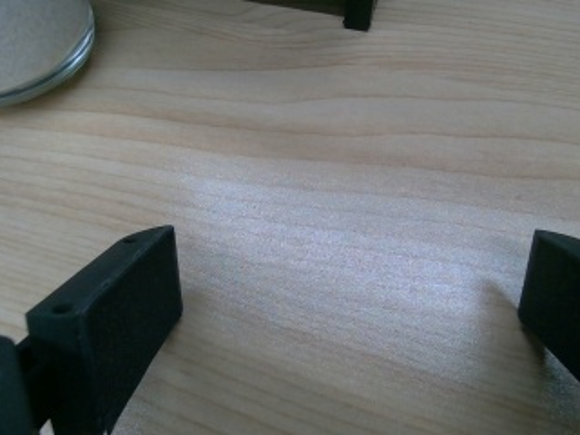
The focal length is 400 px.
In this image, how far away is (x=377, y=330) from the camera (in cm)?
9.7

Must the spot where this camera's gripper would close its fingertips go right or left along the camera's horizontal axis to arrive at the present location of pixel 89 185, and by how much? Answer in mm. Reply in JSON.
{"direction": "left", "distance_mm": 78}

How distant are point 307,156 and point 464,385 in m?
0.076

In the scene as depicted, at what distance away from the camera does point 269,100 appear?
0.136 meters

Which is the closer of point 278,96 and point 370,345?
point 370,345

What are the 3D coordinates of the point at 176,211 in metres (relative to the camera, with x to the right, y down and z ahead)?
(-0.033, -0.002, 0.120)

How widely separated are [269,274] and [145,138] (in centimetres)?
6.5

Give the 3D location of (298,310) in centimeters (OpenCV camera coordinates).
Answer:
(0.2, 2.4, 10.2)

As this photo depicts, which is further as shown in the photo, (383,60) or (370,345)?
(383,60)

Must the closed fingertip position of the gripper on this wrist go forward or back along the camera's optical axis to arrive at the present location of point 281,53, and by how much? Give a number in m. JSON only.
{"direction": "forward", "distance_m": 0.033}

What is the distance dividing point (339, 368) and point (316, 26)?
123mm

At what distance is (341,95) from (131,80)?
7.7 centimetres

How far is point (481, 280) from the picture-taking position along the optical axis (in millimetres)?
100

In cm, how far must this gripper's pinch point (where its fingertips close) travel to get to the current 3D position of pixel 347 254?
0.6

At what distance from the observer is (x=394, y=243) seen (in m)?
0.107

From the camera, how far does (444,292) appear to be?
0.099 metres

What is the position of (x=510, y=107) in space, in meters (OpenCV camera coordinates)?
(0.072, -0.036, 0.123)

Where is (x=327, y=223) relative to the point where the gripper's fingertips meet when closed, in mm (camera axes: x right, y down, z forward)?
(-5, -5, 1)

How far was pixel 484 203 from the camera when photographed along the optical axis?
10.9cm

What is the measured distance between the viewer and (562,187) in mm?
109

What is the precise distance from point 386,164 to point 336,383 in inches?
2.52

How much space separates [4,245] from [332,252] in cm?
9.6

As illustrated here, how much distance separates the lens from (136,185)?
0.412 ft

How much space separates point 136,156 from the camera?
0.429 ft
